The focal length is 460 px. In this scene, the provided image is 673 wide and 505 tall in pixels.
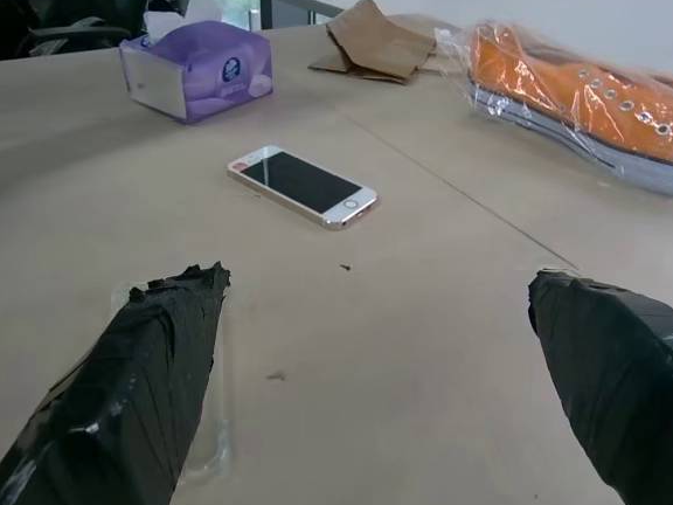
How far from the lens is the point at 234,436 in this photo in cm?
19.7

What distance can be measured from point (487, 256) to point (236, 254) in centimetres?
16.4

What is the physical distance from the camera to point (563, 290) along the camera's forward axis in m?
0.09

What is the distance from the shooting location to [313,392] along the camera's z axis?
0.21 meters

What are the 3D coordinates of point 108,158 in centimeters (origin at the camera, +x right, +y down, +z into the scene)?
(-19.2, -7.9, 38.1)

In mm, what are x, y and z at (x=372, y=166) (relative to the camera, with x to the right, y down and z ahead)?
(30, -73, 394)

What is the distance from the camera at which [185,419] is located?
3.02 inches

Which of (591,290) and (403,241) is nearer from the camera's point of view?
(591,290)

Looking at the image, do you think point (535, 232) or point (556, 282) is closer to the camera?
point (556, 282)

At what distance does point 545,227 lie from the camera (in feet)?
1.10

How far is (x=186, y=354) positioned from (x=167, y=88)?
16.17 inches

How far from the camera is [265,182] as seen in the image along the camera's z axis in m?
0.36

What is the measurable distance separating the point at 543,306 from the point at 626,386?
0.099 ft

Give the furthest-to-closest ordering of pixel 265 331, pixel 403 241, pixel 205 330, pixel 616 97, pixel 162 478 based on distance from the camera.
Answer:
pixel 616 97, pixel 403 241, pixel 265 331, pixel 205 330, pixel 162 478

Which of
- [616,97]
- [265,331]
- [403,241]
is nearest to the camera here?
[265,331]

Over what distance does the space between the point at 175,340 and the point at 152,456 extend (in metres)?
0.02

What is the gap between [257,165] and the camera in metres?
0.38

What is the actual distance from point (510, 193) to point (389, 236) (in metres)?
0.12

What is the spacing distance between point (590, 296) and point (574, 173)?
37.4 cm

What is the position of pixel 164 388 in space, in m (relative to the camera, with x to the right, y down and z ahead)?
(-0.026, 0.020, 0.068)

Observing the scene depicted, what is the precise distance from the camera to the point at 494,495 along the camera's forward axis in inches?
6.98

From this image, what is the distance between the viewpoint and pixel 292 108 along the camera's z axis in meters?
0.48
